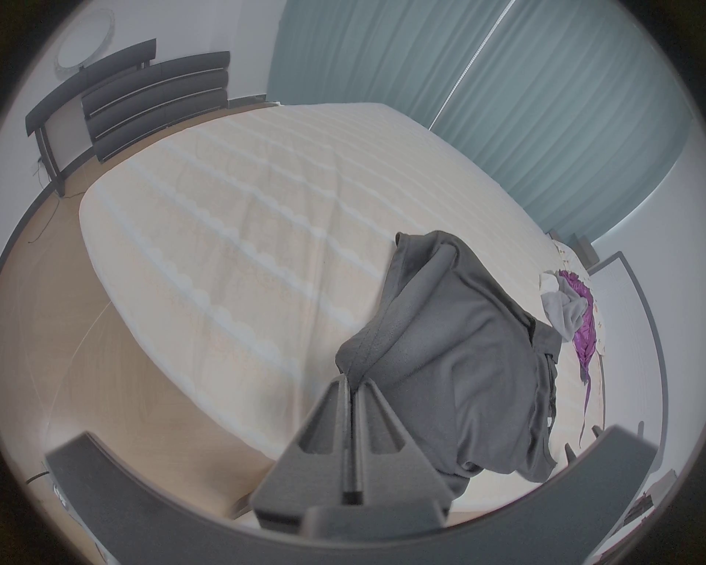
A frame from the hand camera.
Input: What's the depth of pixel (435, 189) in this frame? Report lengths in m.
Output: around 0.449 m
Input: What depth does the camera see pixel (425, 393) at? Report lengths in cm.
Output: around 17.7 cm
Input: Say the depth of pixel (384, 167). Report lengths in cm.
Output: around 40.8 cm
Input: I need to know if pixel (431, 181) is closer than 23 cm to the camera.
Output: no
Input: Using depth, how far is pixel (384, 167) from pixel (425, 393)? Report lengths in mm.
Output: around 452 mm
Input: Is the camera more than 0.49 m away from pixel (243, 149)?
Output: no
